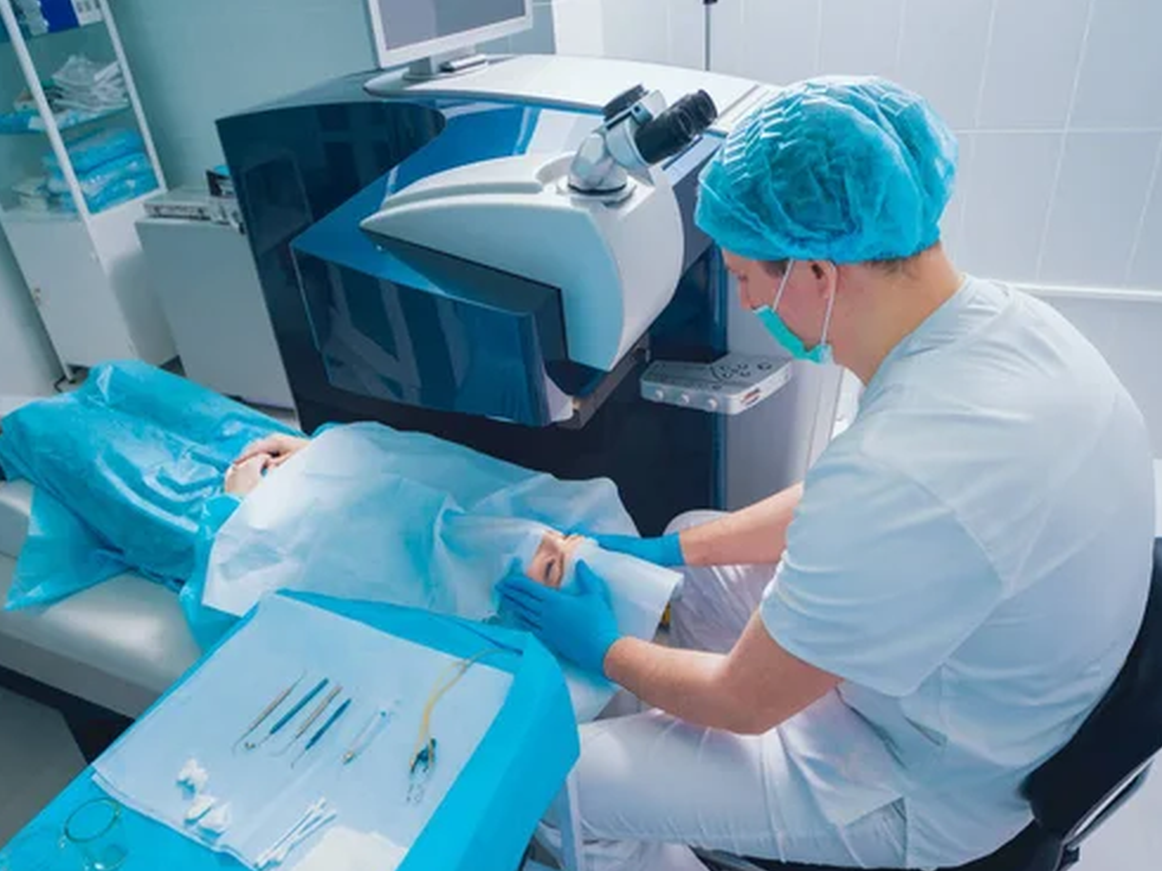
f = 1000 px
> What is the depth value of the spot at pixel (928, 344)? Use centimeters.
Approximately 110.0 centimetres
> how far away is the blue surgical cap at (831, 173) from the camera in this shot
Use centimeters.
Approximately 105.2 centimetres
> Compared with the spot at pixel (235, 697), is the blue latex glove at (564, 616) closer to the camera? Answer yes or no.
No
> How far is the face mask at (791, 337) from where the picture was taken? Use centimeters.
Approximately 121.9 centimetres
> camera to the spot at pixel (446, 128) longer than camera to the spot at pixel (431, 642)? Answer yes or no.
Yes
